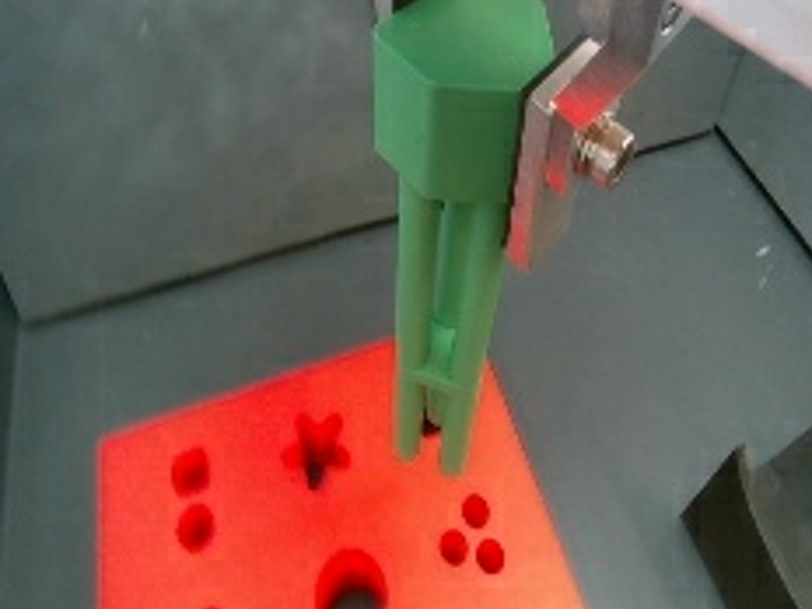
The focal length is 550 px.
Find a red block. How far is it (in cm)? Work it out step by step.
Location: (246, 519)
Edge pixels: (99, 535), (554, 535)
Apparent size = 554 - 99 = 455 px
Physical size ≈ 24.2 cm
Depth = focal length * physical size / apparent size = 550 * 24.2 / 455 = 29.3 cm
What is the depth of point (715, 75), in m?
0.547
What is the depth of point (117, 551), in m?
0.280
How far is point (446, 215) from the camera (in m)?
0.164
